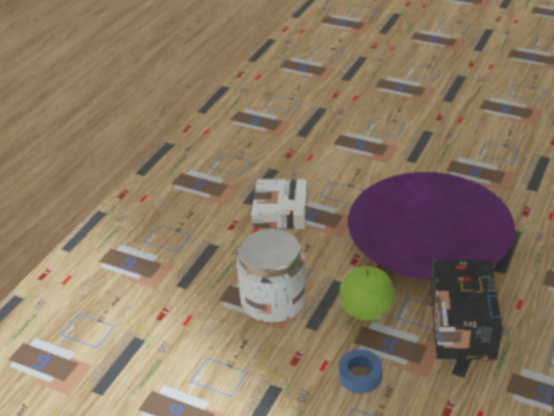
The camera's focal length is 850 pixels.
Query: Give the depth of the box at (466, 309) relative to the camera. (Unit: feet)
Result: 3
Query: am i right that the plate at (430, 222) is further from camera than the point at (481, 343)
Result: Yes
Query: Find the depth of the point at (463, 122). (Unit: feet)
Result: 5
Query: Tell me how far it is between the point at (481, 343) and the plate at (430, 222). (Unit: feet)
Result: 1
Query: Quick check: how far is the box at (466, 309) from the point at (330, 230)? (Unit: feet)
Result: 1
Query: Find the distance between the point at (438, 239) and the camera. (Unit: feet)
Result: 4
Query: Would you say the point at (330, 230) lies more than 6ft from where the camera is?
Result: No
Query: Check: the point at (391, 22) nearer than 3ft to camera?
Result: No
